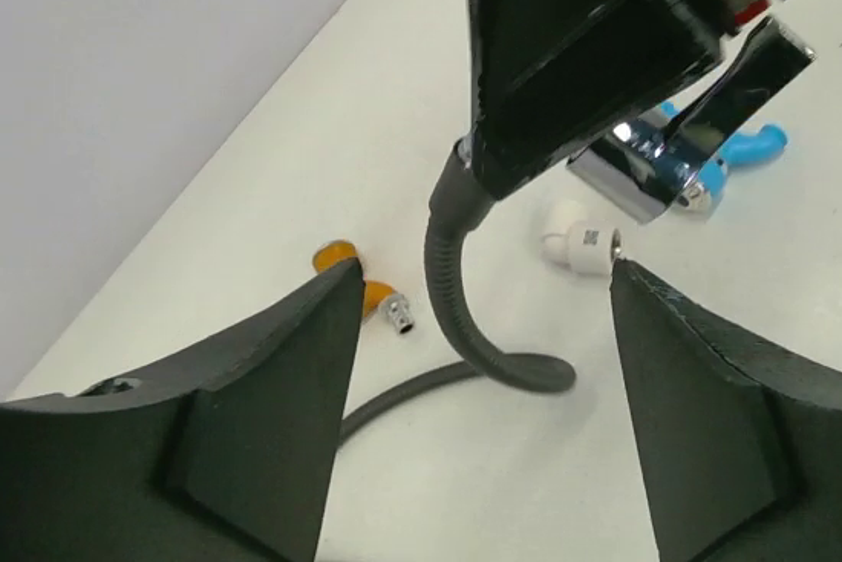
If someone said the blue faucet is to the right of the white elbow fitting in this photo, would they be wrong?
no
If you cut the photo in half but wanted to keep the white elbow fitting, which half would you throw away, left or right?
left
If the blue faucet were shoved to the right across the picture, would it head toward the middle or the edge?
the edge
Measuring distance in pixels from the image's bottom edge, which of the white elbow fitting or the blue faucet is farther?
the blue faucet
